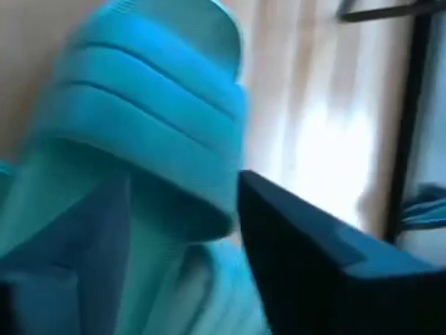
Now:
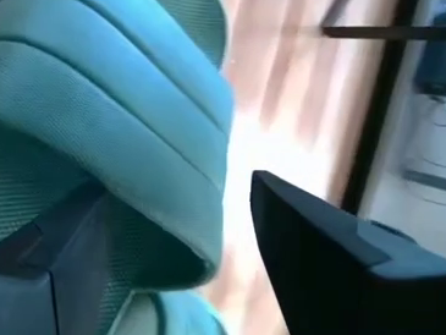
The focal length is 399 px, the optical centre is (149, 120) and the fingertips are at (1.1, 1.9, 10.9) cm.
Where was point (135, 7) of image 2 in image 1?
[160, 49]
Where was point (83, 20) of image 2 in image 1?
[125, 64]
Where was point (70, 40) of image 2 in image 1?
[117, 80]
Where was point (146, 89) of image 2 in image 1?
[175, 105]
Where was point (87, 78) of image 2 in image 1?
[131, 103]
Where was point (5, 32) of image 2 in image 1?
[75, 79]
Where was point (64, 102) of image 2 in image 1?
[117, 122]
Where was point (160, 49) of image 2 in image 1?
[183, 75]
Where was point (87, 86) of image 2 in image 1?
[132, 109]
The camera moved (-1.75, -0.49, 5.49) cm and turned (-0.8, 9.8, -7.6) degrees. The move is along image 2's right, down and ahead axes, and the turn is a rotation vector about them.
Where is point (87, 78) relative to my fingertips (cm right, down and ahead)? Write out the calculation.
Match in image 1: (131, 103)
Lens distortion: small
With the camera's turn undone = (131, 103) rotated by (0.8, -9.8, 7.6) degrees = (64, 90)
Parallax in x = 64 - 87 = -23 px
Pixels from centre = 64 - 149 = -85 px
Depth = (focal length · move right - pixels from centre · move ahead) / parallax = (399 · (-1.75) - (-85) · 5.49) / (-23) = (-698.25 - (-466.65)) / (-23) = -231.6 / (-23) = 10.1 cm
Right of the camera = (x - centre x) · depth / focal length = (87 - 149) · 10.1 / 399 = -1.6 cm
Down from the camera = (y - centre y) · depth / focal length = (78 - 120) · 10.1 / 399 = -1.1 cm
From the fingertips = (right, down, depth) - fingertips = (-1.6, -1.1, 10.1) - (1.1, 1.9, 10.9) = (-2.7, -3.0, -0.8) cm
Is that point where the fingertips would close? no
